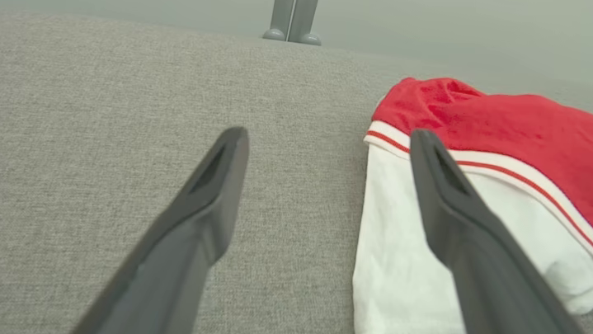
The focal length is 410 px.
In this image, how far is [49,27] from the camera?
1.093 feet

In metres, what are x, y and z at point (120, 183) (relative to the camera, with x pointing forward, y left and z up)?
(0.221, 0.094, -0.008)

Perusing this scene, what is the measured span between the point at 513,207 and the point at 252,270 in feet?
0.445

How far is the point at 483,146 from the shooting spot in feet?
0.726

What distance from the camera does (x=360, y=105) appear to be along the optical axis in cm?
32.3

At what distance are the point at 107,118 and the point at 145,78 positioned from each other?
5.1cm

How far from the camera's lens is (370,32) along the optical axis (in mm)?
707

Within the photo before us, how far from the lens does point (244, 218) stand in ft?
0.721

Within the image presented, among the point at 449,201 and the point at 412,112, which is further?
the point at 412,112

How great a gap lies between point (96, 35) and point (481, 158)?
1.027 feet

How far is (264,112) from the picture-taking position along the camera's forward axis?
28.8cm

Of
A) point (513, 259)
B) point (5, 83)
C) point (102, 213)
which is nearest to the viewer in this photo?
point (513, 259)

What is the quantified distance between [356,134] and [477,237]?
219 mm

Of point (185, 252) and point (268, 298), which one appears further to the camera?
point (268, 298)

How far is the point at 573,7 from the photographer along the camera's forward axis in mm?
712

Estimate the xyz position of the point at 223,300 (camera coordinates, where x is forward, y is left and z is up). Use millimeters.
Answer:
(189, 32, -59)

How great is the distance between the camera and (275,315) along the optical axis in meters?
0.188

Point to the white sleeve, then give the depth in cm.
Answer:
[407, 265], 19.5 cm
